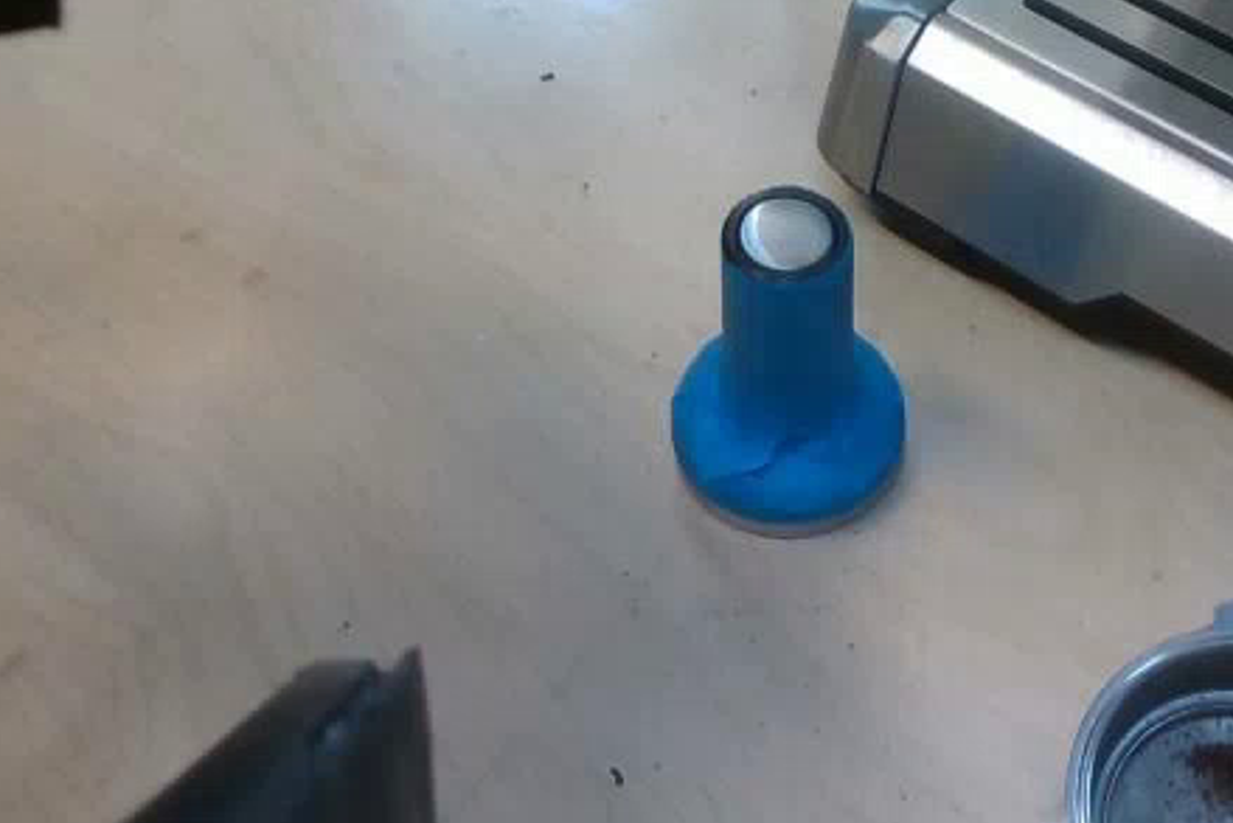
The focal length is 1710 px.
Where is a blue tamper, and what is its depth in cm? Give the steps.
Location: (787, 411)
Edges: (692, 362), (886, 362)
Apparent size = 886 − 692 = 194 px
Actual size ≈ 4.2 cm
Distance from the camera = focal length × actual size / apparent size = 1710 × 4.2 / 194 = 37.0 cm
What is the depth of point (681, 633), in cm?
35.2
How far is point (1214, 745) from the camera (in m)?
0.28
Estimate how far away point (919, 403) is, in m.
0.39
